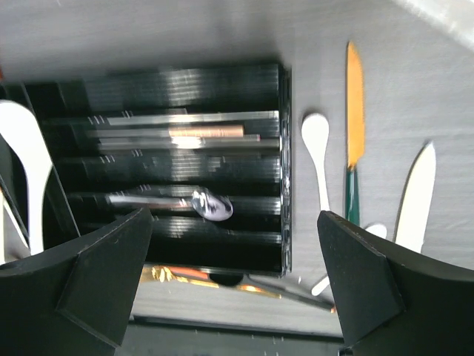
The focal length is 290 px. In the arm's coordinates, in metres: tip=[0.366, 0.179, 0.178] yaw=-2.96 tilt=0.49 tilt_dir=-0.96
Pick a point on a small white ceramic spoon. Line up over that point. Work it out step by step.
Small white ceramic spoon: pixel (20, 131)
Spot straight below the gripper: (268, 132)
Gap right in the image: about -0.259 m
Gap up in the image: about -0.005 m
Image right, in the arm's axes = (cos(yaw), sin(yaw)) = (cos(-2.96), sin(-2.96)) = (-0.984, -0.181)
Image up, in the arm's axes = (-sin(yaw), cos(yaw)) = (0.181, -0.984)
Move = gap right * image right + gap up * image up = -0.259 * (-0.984, -0.181) + (-0.005) * (0.181, -0.984) = (0.254, 0.052) m
Goal = tip + move = (0.366, 0.179) + (0.254, 0.052) = (0.620, 0.231) m
Distance to move = sqrt(0.254^2 + 0.052^2) = 0.259 m
Lined up already (within 0.02 m)? 0.259 >= 0.02, so no
